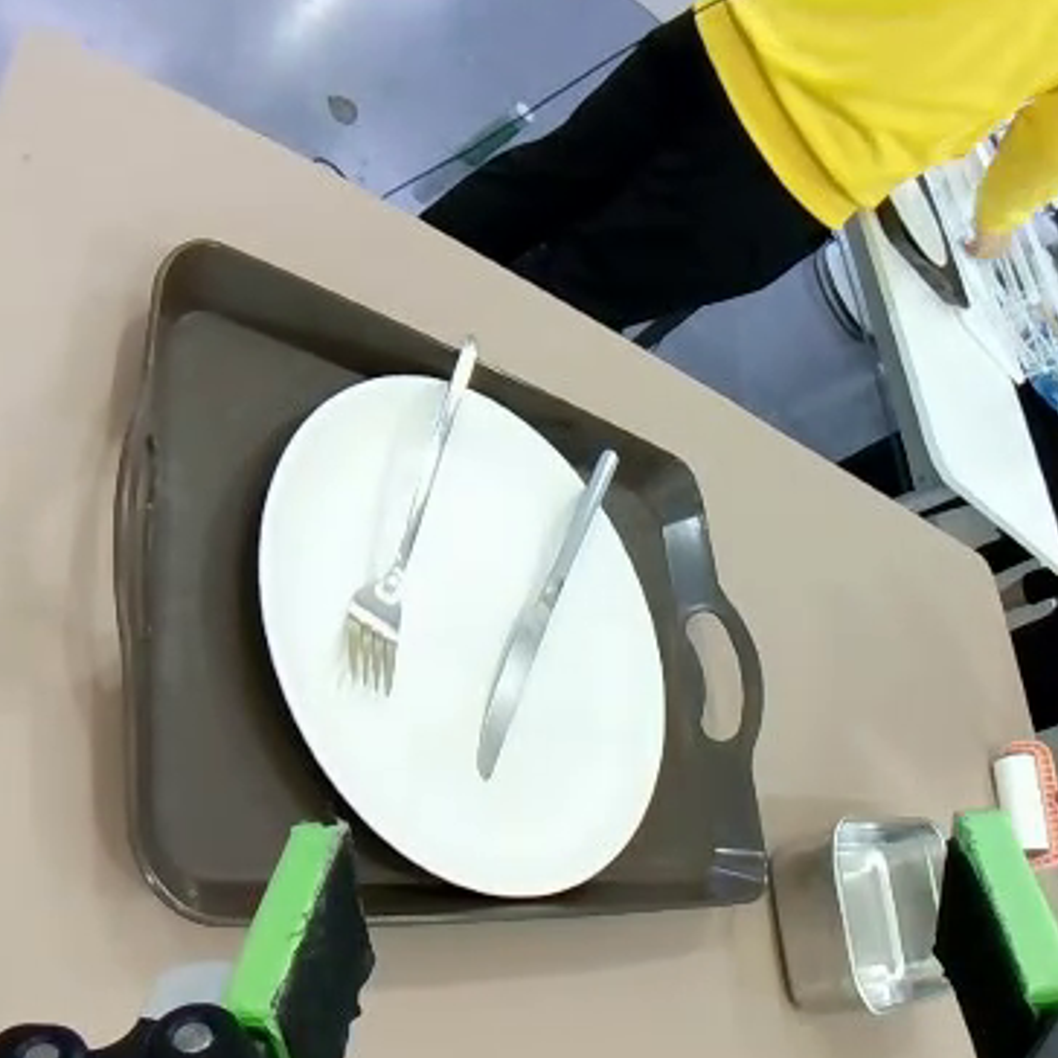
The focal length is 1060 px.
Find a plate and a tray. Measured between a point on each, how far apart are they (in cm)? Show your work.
Plate: at (533, 829), depth ≈ 47.6 cm
Tray: at (248, 341), depth ≈ 45.7 cm
Offset across the image ≈ 26.0 cm
Depth offset = 47.6 − 45.7 = 1.9 cm
Distance = √(offset across the image² + depth offset²) = √(26.0² + 1.9²) = 26.1 cm
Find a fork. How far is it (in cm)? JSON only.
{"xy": [370, 626], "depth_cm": 44.9}
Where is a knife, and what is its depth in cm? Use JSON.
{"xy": [533, 623], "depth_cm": 52.8}
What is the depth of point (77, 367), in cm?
38.5
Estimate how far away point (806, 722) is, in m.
0.755
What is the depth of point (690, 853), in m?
0.587
